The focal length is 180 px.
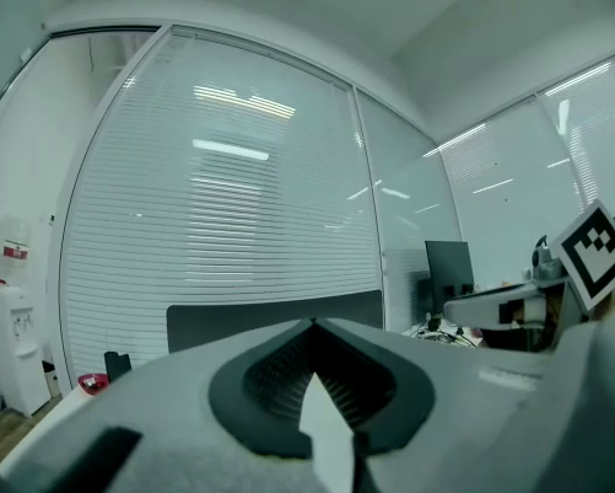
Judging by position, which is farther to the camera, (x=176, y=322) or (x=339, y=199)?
(x=339, y=199)

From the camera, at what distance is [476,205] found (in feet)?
4.185

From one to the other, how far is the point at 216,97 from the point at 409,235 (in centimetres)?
118.7

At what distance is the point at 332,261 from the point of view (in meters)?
0.715

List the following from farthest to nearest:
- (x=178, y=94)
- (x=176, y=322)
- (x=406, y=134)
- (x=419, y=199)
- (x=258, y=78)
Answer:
(x=406, y=134) > (x=419, y=199) > (x=258, y=78) > (x=178, y=94) > (x=176, y=322)

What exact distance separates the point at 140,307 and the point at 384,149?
1.388 m

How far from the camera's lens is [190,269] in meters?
0.480

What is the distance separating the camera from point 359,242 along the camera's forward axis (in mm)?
796

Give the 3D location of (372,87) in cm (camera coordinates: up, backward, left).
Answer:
(122.8, -110.7, -51.7)

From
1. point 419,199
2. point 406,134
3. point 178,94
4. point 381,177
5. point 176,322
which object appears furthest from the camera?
point 406,134

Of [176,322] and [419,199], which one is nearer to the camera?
[176,322]

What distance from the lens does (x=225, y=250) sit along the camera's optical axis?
535 mm

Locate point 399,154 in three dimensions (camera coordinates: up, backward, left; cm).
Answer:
(62.7, -110.8, -64.0)

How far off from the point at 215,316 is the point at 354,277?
0.535 meters

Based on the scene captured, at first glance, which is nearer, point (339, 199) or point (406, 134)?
point (339, 199)

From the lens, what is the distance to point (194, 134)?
52.2 cm

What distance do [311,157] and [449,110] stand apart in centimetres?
181.5

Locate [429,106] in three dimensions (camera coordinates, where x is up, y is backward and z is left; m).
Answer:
(1.499, -1.476, -1.342)

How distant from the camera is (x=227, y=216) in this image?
1.809 feet

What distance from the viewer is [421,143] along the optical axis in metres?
1.342

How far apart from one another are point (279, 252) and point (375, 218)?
0.523 metres

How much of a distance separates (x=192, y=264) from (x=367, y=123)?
3.985 feet

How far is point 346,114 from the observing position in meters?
0.919
